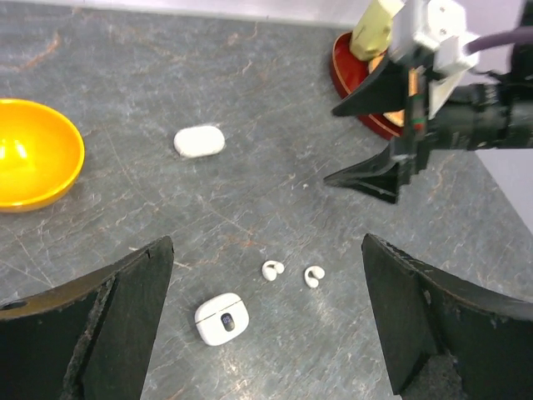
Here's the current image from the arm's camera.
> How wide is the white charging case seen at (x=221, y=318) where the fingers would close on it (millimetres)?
~53 millimetres
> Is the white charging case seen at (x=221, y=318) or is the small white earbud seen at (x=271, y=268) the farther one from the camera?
The small white earbud
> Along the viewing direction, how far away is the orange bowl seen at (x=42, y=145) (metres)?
~0.329 metres
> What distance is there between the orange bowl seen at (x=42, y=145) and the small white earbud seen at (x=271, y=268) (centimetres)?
~27.8 centimetres
